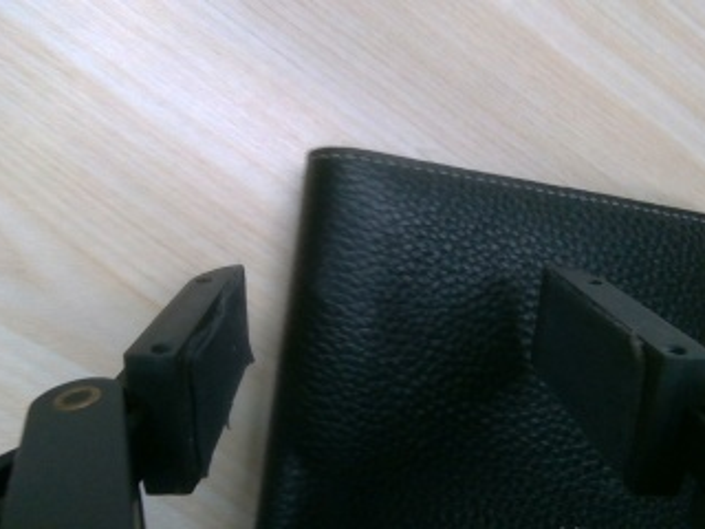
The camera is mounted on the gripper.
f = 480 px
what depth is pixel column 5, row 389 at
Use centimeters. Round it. 11 centimeters.
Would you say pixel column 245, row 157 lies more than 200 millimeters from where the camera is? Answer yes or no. No.
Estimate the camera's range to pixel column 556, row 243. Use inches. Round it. 5 inches.
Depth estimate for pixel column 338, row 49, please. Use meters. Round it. 0.13 meters.
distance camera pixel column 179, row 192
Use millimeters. 120 millimeters.
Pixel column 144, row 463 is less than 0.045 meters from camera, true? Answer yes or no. No.
